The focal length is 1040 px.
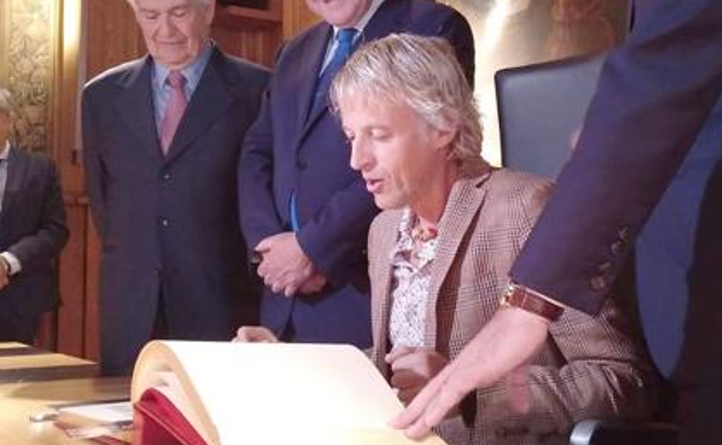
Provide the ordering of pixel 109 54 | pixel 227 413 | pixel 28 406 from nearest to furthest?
pixel 227 413
pixel 28 406
pixel 109 54

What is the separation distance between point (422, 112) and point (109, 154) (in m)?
1.28

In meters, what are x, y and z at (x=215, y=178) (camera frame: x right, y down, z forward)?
(-0.39, -0.12, 2.81)

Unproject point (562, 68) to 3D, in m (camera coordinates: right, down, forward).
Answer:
(0.40, -0.31, 2.07)

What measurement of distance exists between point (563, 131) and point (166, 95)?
1.32 metres

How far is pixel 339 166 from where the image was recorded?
2439 mm

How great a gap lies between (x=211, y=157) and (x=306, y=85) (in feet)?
1.40

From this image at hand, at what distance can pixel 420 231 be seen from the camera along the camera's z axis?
1.94 metres

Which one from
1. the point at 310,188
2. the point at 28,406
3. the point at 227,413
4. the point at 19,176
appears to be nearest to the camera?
the point at 227,413

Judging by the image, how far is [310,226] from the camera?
228 centimetres

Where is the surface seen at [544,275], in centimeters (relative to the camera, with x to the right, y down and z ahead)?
(19, 5, 104)

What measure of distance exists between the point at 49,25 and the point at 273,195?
3398 mm

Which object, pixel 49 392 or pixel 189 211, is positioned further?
pixel 189 211

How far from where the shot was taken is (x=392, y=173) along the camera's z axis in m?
1.89

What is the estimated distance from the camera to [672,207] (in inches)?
48.0

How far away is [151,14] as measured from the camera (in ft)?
9.50

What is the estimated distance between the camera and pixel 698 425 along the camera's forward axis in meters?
1.21

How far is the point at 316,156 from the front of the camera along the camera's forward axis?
2469 mm

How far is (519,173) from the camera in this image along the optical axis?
1882 millimetres

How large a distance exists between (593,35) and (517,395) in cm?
228

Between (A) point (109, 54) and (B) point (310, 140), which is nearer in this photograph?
(B) point (310, 140)

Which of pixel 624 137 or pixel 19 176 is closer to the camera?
pixel 624 137

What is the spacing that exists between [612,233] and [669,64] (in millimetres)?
178
